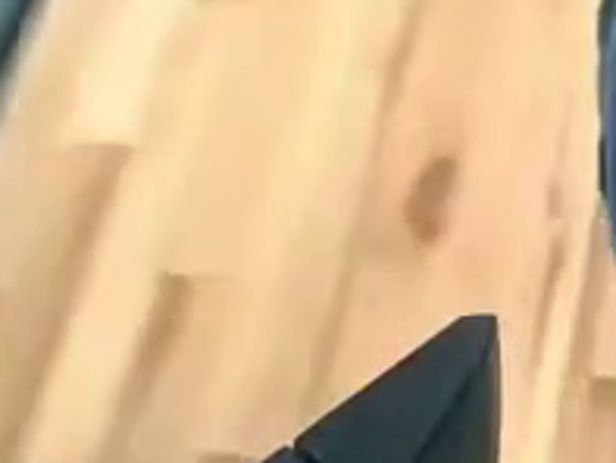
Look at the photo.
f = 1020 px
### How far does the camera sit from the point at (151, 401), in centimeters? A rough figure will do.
approximately 42 cm

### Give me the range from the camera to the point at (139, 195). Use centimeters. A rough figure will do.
approximately 46 cm

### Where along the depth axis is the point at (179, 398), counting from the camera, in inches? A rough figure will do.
approximately 16 in

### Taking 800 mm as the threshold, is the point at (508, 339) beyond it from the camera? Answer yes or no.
no

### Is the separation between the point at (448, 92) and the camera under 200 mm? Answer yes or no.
no

